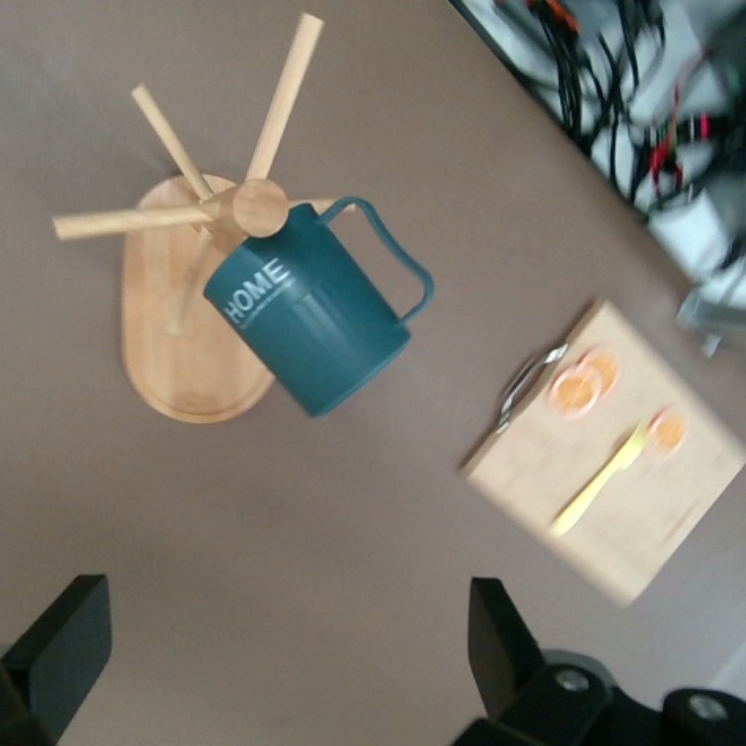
Own-frame vertical gripper shift toward the cup - Up
the cup along-axis offset from fingertips - 16.1 cm
